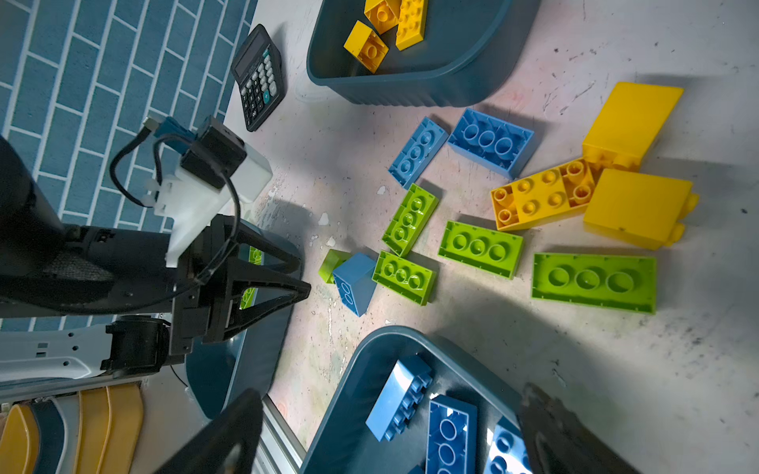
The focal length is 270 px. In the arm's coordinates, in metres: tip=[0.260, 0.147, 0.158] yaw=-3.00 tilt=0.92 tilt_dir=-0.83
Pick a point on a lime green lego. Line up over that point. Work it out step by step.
Lime green lego: at (612, 282)
Where the gripper would land: (466, 367)
Error right in the image ≈ 0.078 m
Error up in the image ≈ 0.046 m
Image right, in the arm's axes = (cos(yaw), sin(yaw)) = (cos(-3.00), sin(-3.00)) = (-0.990, -0.141)
Image up, in the arm's axes = (-sin(yaw), cos(yaw)) = (0.141, -0.990)
Move = error right × image right + error up × image up = 0.078 × (-0.990, -0.141) + 0.046 × (0.141, -0.990) = (-0.071, -0.057) m
New position = tip + move = (0.260, 0.147) + (-0.071, -0.057) = (0.189, 0.090) m
Distance to move = √((-0.071)² + (-0.057)²) = 0.091 m
Lined up to begin with (within 0.02 m)? 0.091 ≥ 0.02, so no
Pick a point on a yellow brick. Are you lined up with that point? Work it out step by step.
Yellow brick: at (639, 204)
Where the gripper would land: (466, 367)
Error right in the image ≈ 0.095 m
Error up in the image ≈ 0.083 m
Image right, in the arm's axes = (cos(yaw), sin(yaw)) = (cos(-3.00), sin(-3.00)) = (-0.990, -0.141)
Image up, in the arm's axes = (-sin(yaw), cos(yaw)) = (0.141, -0.990)
Move = error right × image right + error up × image up = 0.095 × (-0.990, -0.141) + 0.083 × (0.141, -0.990) = (-0.082, -0.096) m
New position = tip + move = (0.260, 0.147) + (-0.082, -0.096) = (0.178, 0.051) m
Distance to move = √((-0.082)² + (-0.096)²) = 0.126 m
Lined up (within 0.02 m)? 0.126 ≥ 0.02, so no
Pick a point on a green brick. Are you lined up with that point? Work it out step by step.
Green brick: at (399, 275)
Where the gripper would land: (466, 367)
Error right in the image ≈ -0.081 m
Error up in the image ≈ 0.065 m
Image right, in the arm's axes = (cos(yaw), sin(yaw)) = (cos(-3.00), sin(-3.00)) = (-0.990, -0.141)
Image up, in the arm's axes = (-sin(yaw), cos(yaw)) = (0.141, -0.990)
Move = error right × image right + error up × image up = -0.081 × (-0.990, -0.141) + 0.065 × (0.141, -0.990) = (0.089, -0.053) m
New position = tip + move = (0.260, 0.147) + (0.089, -0.053) = (0.349, 0.094) m
Distance to move = √(0.089² + (-0.053)²) = 0.104 m
Lined up (within 0.02 m)? 0.104 ≥ 0.02, so no
